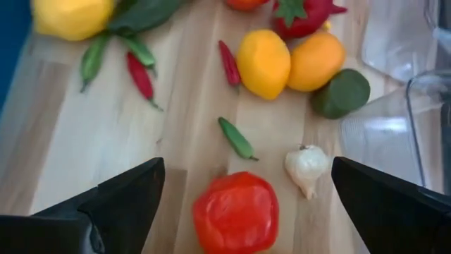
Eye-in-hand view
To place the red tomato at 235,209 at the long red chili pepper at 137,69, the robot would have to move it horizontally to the left in the image.
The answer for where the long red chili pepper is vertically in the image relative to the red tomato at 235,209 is up.
